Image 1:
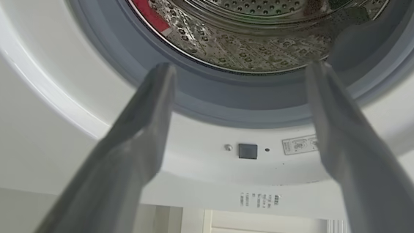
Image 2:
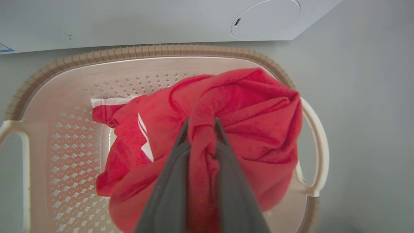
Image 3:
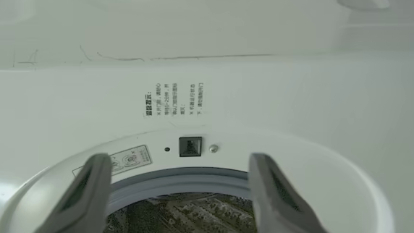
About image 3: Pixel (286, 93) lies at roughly 11.5 in from the camera.
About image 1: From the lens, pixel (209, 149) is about 17.3 in away.
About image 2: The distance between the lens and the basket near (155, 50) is 6.5 in.
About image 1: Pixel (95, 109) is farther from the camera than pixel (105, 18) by 3.2 in.
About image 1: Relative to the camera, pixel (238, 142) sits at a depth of 16.8 in.
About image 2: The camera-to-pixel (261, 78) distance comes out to 4.4 in.
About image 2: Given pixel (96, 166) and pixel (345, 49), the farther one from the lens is pixel (345, 49).
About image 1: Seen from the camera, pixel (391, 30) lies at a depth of 12.3 in.
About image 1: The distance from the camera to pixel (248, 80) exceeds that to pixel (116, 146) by 13.4 in.
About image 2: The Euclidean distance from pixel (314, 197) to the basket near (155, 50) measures 9.0 in.
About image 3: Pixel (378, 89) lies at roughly 11.9 in from the camera.
